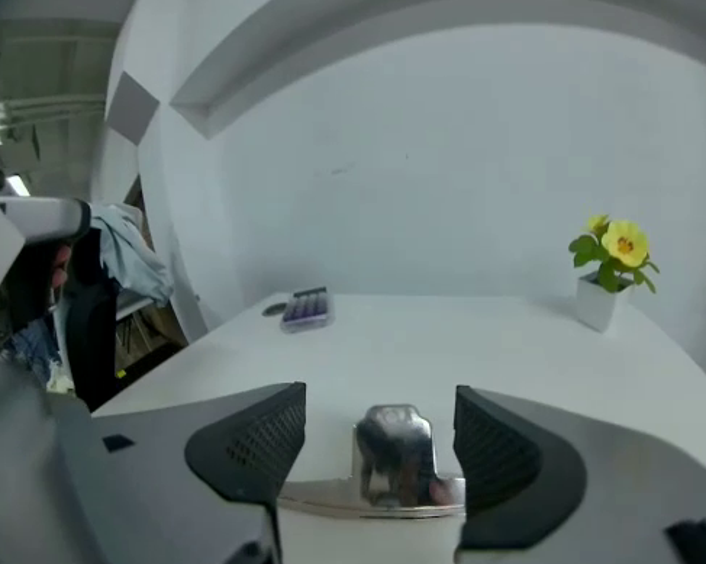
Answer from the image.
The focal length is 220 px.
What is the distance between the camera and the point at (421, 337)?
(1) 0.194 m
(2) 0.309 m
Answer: (2)
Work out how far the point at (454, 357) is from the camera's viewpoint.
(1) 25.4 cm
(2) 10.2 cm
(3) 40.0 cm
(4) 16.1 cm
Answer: (1)
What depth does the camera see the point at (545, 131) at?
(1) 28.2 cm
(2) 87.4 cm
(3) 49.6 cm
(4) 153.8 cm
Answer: (1)
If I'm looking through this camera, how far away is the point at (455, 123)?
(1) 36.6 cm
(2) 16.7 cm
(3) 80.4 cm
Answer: (1)
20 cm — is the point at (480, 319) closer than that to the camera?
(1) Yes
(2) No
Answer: (2)
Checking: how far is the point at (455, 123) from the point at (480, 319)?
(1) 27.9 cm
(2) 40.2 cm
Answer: (2)
